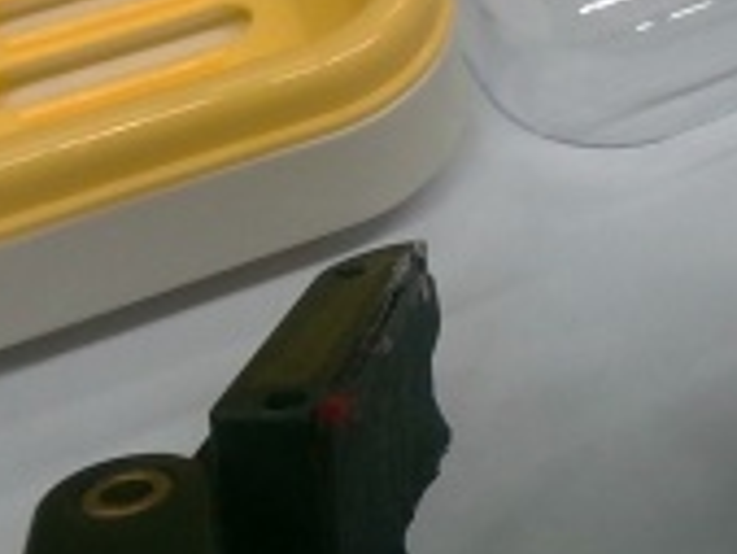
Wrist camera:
Could you estimate how far the point at (294, 189) is from the camera (centimetres)?
Approx. 12.5 centimetres
How far back from the lens is the point at (159, 198) (centimetres)?
Approx. 12.0 centimetres
What's the depth to the point at (37, 495) (centimetres)?
Approx. 13.2 centimetres
Report the point-to-point distance between the point at (656, 516) and the point at (37, 495). Give it in centimetres.
Approx. 7.9 centimetres
distance the point at (15, 516) and the point at (294, 189)
Give it in centimetres.
Approx. 5.4 centimetres
depth check: the point at (656, 516) vs the point at (547, 198), which is farther
The point at (547, 198)
Estimate how far from the lens the point at (595, 355) is. Give it in centimetres.
Approx. 12.7 centimetres
